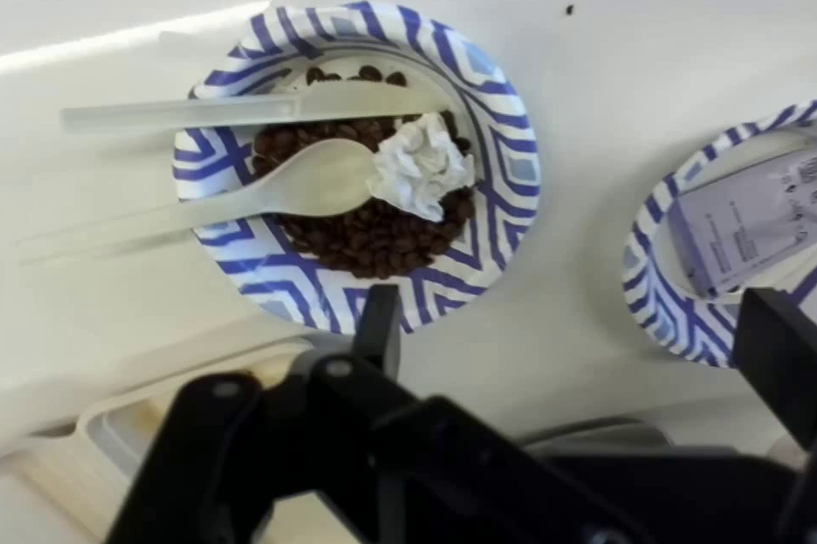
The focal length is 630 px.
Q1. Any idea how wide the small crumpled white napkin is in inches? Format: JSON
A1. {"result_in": 1.4}

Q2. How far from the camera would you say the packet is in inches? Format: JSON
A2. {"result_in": 12.6}

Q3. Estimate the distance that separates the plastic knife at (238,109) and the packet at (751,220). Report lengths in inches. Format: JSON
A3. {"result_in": 9.9}

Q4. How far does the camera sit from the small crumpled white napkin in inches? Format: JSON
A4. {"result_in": 10.5}

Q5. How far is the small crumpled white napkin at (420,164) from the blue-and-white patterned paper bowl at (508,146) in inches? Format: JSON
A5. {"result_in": 1.5}

